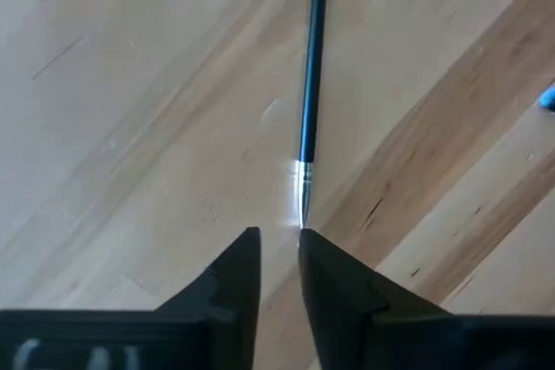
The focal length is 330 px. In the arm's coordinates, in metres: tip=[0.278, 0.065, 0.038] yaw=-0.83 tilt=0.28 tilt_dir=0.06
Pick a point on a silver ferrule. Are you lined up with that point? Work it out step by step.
Silver ferrule: pixel (304, 179)
Spot straight below the gripper: (265, 222)
Offset right in the picture ≈ 0.017 m
Offset up in the picture ≈ 0.018 m
Picture right, in the arm's axes = (cos(yaw), sin(yaw)) = (cos(-0.83), sin(-0.83)) = (0.675, -0.738)
Picture up, in the arm's axes = (-sin(yaw), cos(yaw)) = (0.738, 0.675)
Move = offset right × picture right + offset up × picture up = 0.017 × (0.675, -0.738) + 0.018 × (0.738, 0.675) = (0.025, 0.000) m
Goal = tip + move = (0.278, 0.065) + (0.025, 0.000) = (0.303, 0.065) m
Distance to move = √(0.025² + 0.000²) = 0.025 m
Lined up (within 0.02 m)? 0.025 ≥ 0.02, so no
